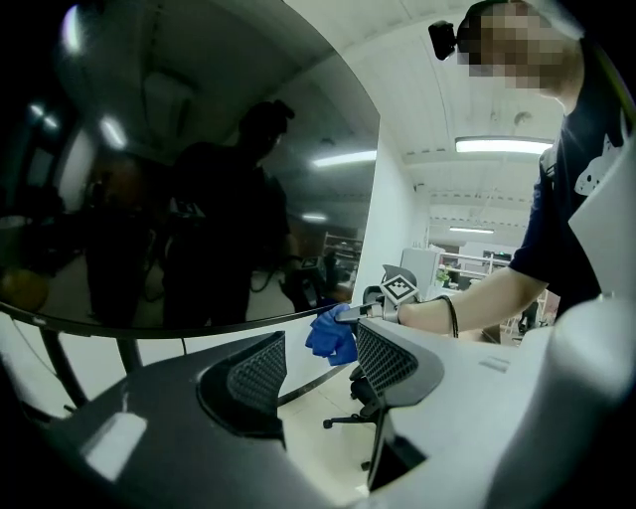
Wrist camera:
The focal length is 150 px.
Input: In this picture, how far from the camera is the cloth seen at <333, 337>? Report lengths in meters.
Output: 0.30 meters
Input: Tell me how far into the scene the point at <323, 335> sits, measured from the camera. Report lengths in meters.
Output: 0.31 meters
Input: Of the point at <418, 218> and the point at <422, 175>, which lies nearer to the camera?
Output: the point at <422, 175>
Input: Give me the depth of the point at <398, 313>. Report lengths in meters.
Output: 0.28 meters
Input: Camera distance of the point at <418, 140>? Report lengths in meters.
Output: 1.58 meters
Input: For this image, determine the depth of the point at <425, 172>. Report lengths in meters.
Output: 2.16 meters
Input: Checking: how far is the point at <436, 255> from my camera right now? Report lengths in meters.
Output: 1.80 meters
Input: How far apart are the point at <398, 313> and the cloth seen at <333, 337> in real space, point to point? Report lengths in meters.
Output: 0.15 meters
